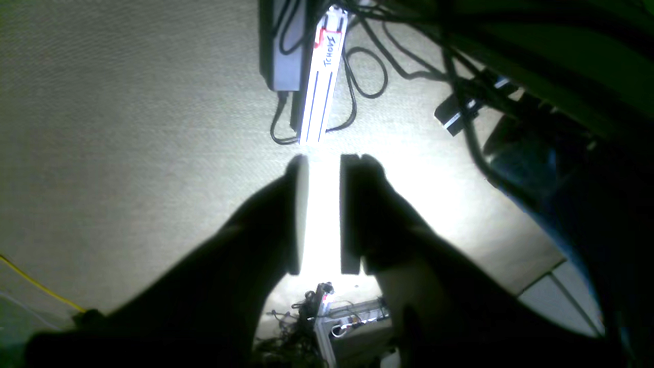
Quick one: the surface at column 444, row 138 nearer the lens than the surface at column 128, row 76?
no
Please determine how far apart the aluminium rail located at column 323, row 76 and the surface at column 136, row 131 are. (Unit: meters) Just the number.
0.422
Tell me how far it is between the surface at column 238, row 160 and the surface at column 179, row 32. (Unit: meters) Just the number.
0.303
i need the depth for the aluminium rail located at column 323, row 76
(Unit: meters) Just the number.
0.546
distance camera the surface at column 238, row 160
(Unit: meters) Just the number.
0.711
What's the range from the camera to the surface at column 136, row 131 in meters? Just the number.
0.598
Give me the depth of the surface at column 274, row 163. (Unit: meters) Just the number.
0.744
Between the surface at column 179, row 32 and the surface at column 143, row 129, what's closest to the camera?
surface at column 179, row 32
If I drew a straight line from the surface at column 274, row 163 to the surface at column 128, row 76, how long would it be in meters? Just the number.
0.353
